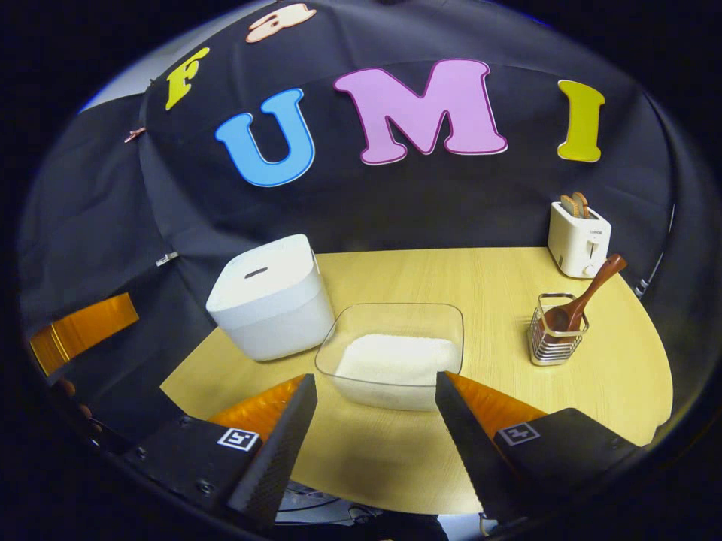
> Of the surface at (x=402, y=242) and the surface at (x=545, y=380), which sits deeper in the scene?
[1] the surface at (x=402, y=242)
[2] the surface at (x=545, y=380)
[1] the surface at (x=402, y=242)
> I want the one farther from the camera, the surface at (x=174, y=324) or the surface at (x=470, y=341).
[1] the surface at (x=470, y=341)
[2] the surface at (x=174, y=324)
[2] the surface at (x=174, y=324)
> Please determine whether the surface at (x=428, y=137) is closer to the camera than the surface at (x=420, y=366).
[1] Yes
[2] No
[2] No
> Give the 3D distance separating the surface at (x=420, y=366) and the surface at (x=402, y=242).
[1] 46.5 cm
[2] 81.3 cm
[3] 248.7 cm
[4] 142.2 cm
[1] 46.5 cm
